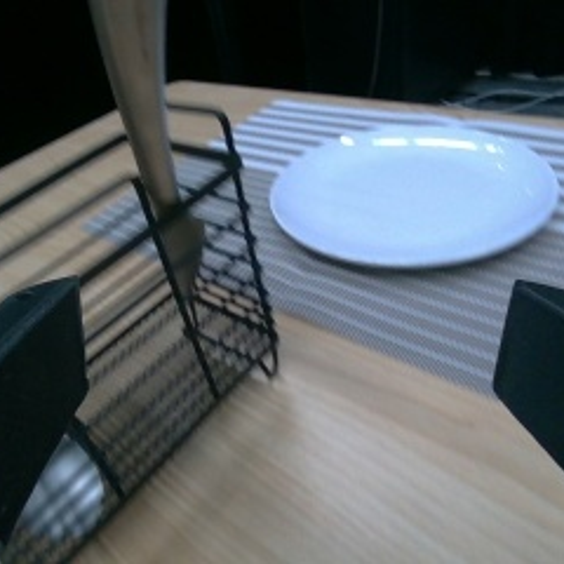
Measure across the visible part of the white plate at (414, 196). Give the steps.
Real size ≈ 19.3 cm
Edges: (271, 197), (558, 197)
Size in the image = 558 - 271 = 287 px
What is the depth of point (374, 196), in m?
0.39
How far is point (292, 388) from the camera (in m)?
0.27
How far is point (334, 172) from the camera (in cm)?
42.9
